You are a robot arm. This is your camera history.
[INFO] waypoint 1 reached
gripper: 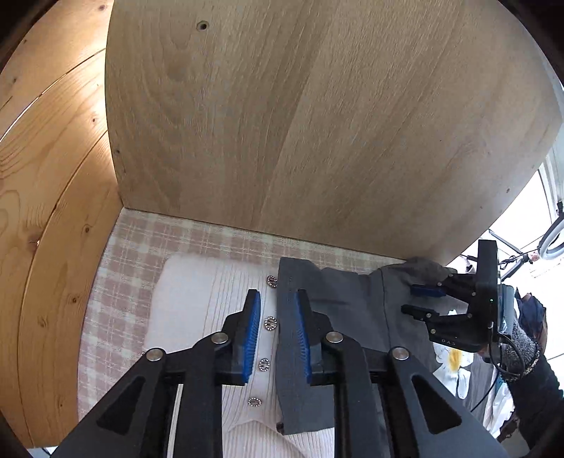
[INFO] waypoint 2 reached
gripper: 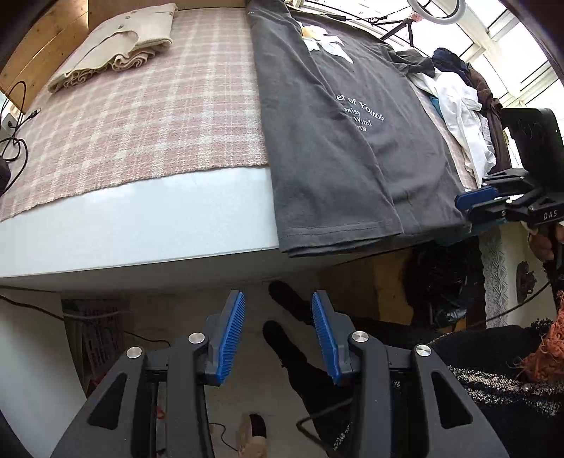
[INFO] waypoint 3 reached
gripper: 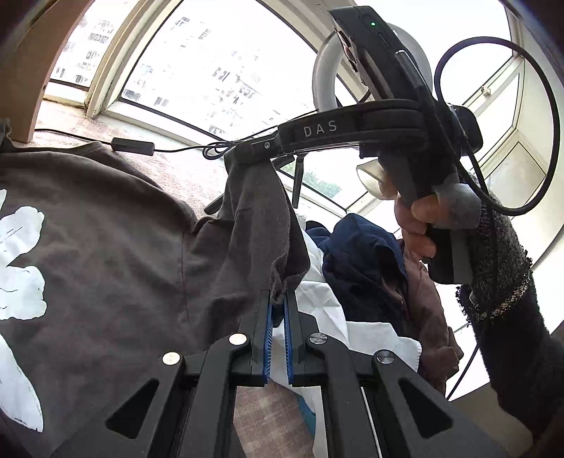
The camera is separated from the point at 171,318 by 14.7 cm.
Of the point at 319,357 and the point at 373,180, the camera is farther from the point at 373,180.
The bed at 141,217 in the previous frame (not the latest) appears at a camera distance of 15.6 cm.
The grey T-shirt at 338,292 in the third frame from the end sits 21.5 cm from the camera.
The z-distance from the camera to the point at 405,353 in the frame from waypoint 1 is 6.2 cm.
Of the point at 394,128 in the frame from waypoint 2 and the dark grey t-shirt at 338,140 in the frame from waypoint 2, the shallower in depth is the dark grey t-shirt at 338,140 in the frame from waypoint 2.
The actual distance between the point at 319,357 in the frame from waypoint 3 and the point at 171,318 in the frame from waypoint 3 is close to 12.9 cm.
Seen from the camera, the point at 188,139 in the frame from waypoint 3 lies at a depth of 39.8 cm.
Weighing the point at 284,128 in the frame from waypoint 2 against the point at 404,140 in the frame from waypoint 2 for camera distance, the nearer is the point at 284,128 in the frame from waypoint 2.
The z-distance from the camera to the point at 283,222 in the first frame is 24.5 cm.
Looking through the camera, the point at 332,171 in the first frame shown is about 18.3 cm away.
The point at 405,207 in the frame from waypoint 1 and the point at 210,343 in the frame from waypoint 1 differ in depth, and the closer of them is the point at 210,343 in the frame from waypoint 1.
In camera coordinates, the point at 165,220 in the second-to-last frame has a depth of 16.1 cm.
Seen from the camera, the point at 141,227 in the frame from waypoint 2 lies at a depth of 15.4 cm.
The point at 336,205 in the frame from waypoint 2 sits 20.3 cm from the camera.
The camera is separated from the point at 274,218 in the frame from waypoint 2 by 18.8 cm.
